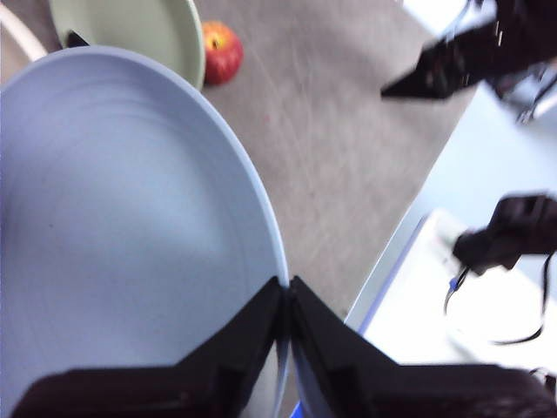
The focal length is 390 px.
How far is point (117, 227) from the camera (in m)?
0.17
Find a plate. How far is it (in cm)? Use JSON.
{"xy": [142, 235], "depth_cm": 17.0}
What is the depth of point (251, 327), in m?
0.09
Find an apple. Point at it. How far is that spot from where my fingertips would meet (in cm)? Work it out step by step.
Where the fingertips would meet: at (288, 304), depth ≈ 12.3 cm
Apple: at (223, 45), depth ≈ 52.8 cm
Ahead = object depth − fingertip depth = 52.8 − 12.3 = 40.5 cm
Right of the fingertips ≈ -8.3 cm
Down from the fingertips ≈ -24.8 cm
Distance = √(ahead² + right² + down²) = √(40.5² + (-8.3)² + (-24.8)²) = 48.2 cm
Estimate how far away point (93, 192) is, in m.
0.17
